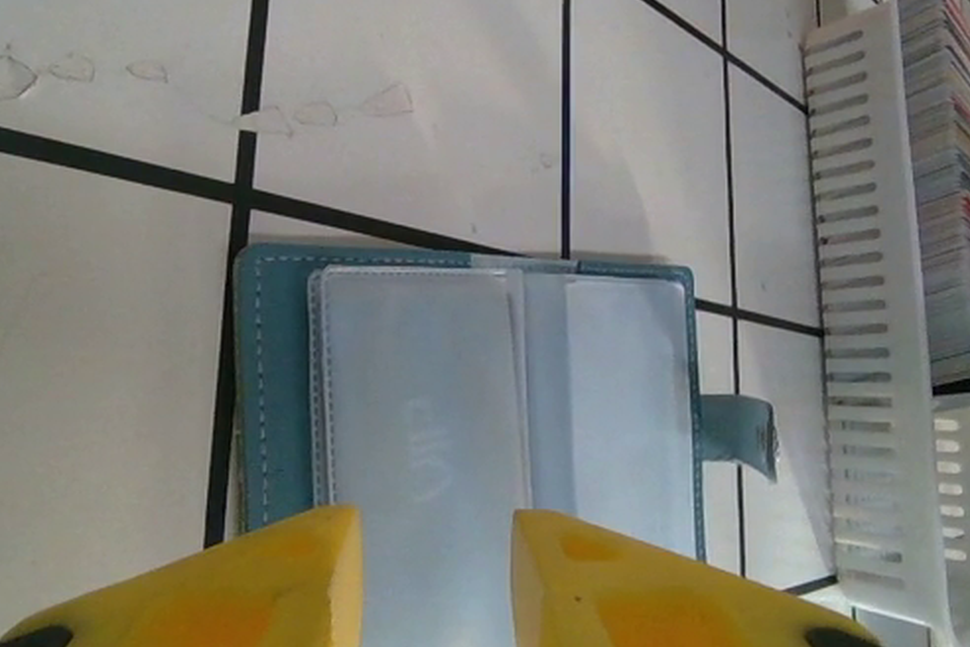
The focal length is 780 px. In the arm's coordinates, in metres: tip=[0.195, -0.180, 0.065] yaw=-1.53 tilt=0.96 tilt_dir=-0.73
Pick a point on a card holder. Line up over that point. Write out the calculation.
Card holder: pixel (271, 375)
Where the gripper would land: (197, 500)
Gap right in the image ≈ 0.012 m
Gap up in the image ≈ 0.022 m
Image right, in the arm's axes = (cos(yaw), sin(yaw)) = (cos(-1.53), sin(-1.53)) = (0.041, -0.999)
Image up, in the arm's axes = (-sin(yaw), cos(yaw)) = (0.999, 0.041)
Move = gap right × image right + gap up × image up = 0.012 × (0.041, -0.999) + 0.022 × (0.999, 0.041) = (0.022, -0.011) m
Target = tip + move = (0.195, -0.180) + (0.022, -0.011) = (0.217, -0.191) m
Distance to move = √(0.022² + (-0.011)²) = 0.025 m
Lined up already (within 0.02 m)? 0.025 ≥ 0.02, so no
